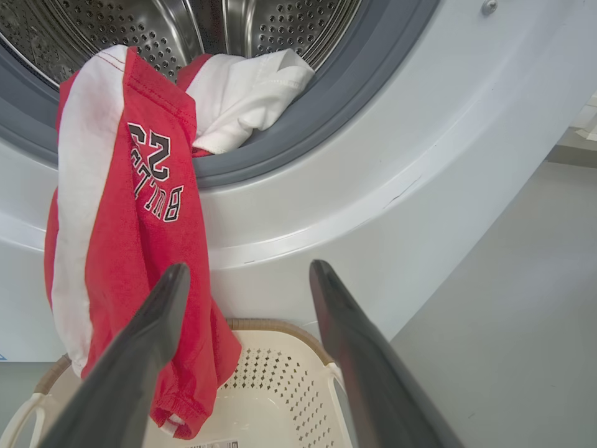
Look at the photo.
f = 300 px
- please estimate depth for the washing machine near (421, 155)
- 235 millimeters.
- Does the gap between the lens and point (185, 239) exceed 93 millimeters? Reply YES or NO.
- YES.
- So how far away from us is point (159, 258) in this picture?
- 212 millimeters.
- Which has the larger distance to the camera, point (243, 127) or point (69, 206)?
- Point (243, 127).
